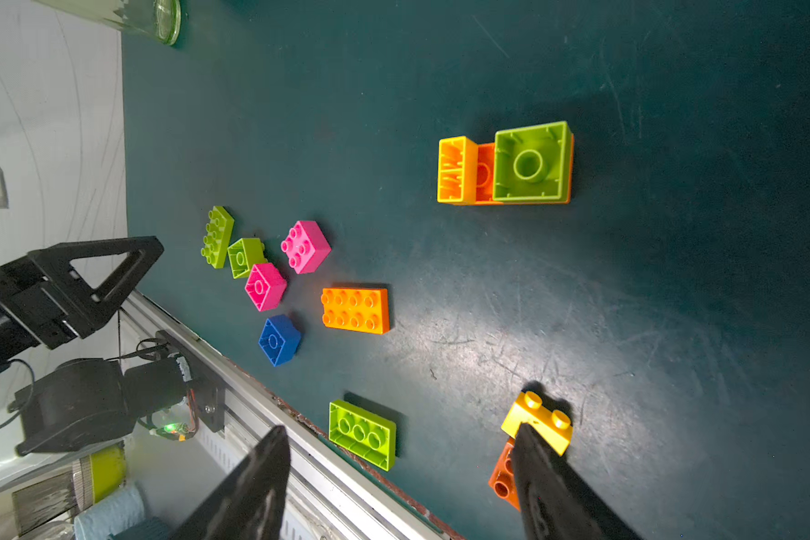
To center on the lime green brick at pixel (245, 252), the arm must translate left.
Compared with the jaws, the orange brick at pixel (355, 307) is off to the left.
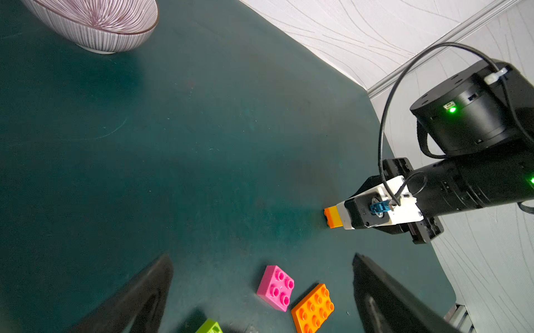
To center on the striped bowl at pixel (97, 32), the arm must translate left.
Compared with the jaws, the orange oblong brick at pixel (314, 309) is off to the right.
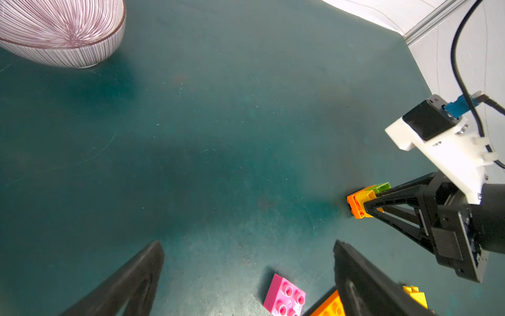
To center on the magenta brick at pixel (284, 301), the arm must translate right.
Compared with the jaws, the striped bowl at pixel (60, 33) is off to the left.
